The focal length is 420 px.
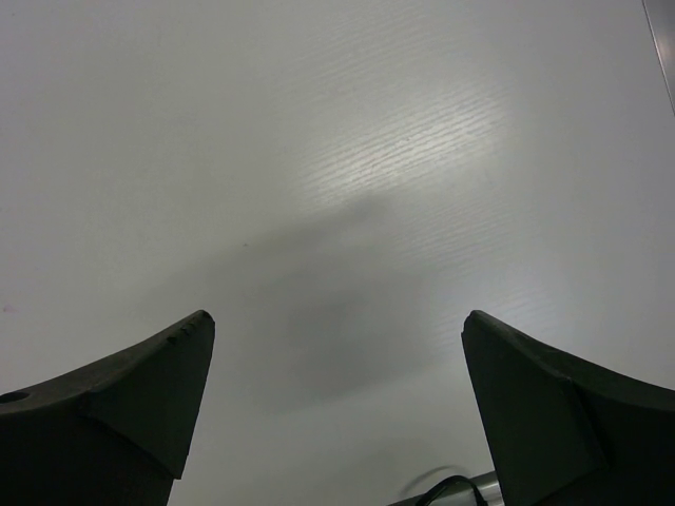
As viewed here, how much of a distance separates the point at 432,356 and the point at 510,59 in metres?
0.215

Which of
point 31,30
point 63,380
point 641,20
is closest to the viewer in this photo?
point 63,380

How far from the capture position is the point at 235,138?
0.963 feet

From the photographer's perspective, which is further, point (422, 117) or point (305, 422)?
point (305, 422)

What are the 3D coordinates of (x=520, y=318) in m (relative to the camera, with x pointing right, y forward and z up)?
(0.130, 0.302, -0.046)

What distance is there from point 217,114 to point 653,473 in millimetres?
298

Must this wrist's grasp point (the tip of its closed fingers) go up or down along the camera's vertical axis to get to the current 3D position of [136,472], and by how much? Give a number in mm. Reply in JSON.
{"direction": "down", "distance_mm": 26}

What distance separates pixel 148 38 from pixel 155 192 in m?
0.107

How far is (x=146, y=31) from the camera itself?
11.27 inches

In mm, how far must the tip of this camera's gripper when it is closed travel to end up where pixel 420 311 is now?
168

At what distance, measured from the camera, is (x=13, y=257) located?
314 mm

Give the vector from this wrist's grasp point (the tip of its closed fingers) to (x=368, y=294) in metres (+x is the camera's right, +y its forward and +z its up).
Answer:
(0.021, 0.156, -0.005)

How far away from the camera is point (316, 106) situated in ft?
0.944

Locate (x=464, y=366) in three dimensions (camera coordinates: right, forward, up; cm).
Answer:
(9.1, 30.9, -8.3)

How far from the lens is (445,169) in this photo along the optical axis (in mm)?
289

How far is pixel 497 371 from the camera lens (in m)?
0.116

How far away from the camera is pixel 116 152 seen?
299 millimetres

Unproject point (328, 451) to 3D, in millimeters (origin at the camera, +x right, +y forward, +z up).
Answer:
(-11, 325, -154)

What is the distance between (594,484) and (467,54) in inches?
10.77

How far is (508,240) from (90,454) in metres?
0.277

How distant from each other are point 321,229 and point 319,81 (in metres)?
0.102

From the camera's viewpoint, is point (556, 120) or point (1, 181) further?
point (1, 181)

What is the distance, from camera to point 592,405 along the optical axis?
0.236 feet

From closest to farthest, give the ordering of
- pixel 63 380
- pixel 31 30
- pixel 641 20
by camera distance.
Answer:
pixel 63 380 → pixel 641 20 → pixel 31 30

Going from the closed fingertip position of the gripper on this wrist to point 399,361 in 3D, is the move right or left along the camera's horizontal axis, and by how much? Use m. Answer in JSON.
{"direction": "right", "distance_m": 0.044}

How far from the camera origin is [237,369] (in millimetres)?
318

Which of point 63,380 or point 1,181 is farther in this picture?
point 1,181
